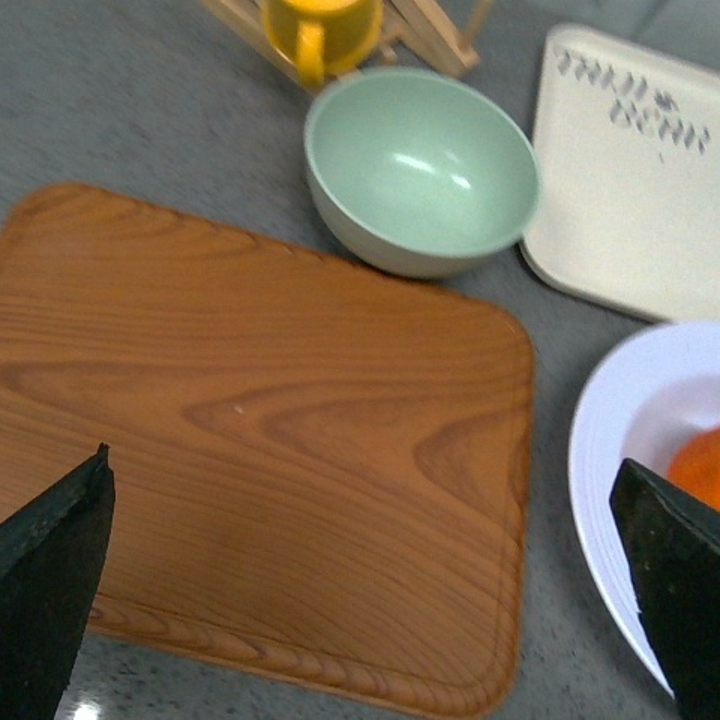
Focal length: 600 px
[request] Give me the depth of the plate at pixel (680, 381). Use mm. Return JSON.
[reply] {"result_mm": 333}
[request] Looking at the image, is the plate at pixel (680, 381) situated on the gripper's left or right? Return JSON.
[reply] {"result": "right"}
